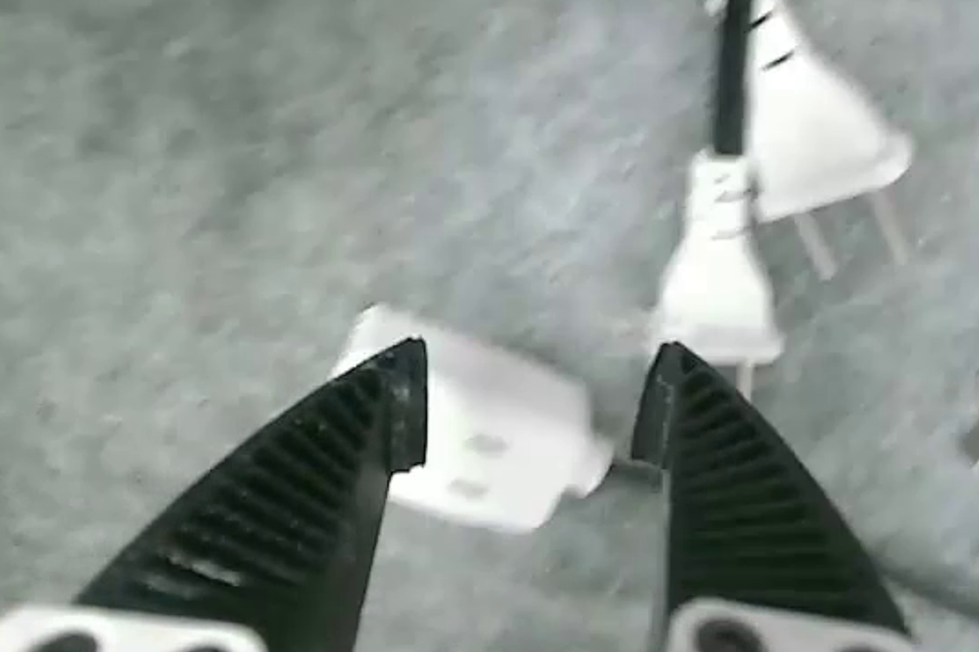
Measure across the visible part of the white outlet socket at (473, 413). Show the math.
Actual size ~ 3.9 cm
Endpoints: (434, 514), (499, 347)
Size in pixels = sqrt((499 - 434)**2 + (514 - 347)**2) = 179 px
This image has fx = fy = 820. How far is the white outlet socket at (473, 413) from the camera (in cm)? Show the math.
Depth = focal length * actual size / size in pixels = 820 * 3.9 / 179 = 17.9 cm
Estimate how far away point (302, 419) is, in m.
0.103
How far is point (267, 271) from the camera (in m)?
0.165
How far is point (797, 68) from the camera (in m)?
0.135
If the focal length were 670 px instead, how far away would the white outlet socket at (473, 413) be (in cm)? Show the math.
Depth = focal length * actual size / size in pixels = 670 * 3.9 / 179 = 14.6 cm
